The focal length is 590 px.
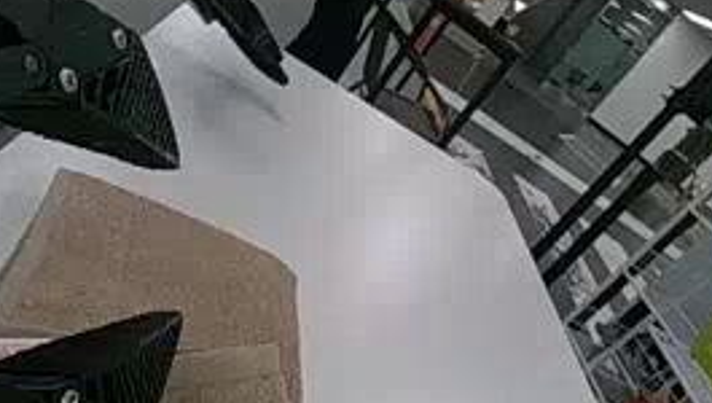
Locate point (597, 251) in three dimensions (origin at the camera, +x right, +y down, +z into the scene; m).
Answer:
(1.904, 0.392, 4.479)

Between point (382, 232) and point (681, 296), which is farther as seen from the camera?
point (681, 296)

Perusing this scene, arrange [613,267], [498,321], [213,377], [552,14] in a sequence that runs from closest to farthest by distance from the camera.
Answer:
1. [213,377]
2. [498,321]
3. [613,267]
4. [552,14]

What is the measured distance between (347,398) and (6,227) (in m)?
0.242

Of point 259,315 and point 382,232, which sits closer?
point 259,315

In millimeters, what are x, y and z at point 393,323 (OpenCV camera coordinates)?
(34, 108, 509)

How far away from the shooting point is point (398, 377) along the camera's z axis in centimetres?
45.2

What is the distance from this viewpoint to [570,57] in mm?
7427

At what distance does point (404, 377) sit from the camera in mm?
456

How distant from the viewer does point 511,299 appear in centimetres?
69.0

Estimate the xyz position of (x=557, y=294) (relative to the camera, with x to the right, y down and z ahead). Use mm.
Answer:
(1122, 517, 3167)

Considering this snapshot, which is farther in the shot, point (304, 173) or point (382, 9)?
point (382, 9)

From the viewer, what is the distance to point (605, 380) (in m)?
2.323

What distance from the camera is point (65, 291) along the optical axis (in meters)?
0.314

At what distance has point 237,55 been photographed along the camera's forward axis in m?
0.804

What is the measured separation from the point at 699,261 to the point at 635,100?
19.638 feet

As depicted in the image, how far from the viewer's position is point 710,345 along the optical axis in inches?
58.84

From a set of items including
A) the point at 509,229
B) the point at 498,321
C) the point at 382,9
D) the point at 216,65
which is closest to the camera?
the point at 498,321

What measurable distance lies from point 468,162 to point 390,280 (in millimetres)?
3765

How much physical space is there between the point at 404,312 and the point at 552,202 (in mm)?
4511

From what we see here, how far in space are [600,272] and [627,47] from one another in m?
4.202

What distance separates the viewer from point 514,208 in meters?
4.004

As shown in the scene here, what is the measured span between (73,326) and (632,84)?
7901 mm
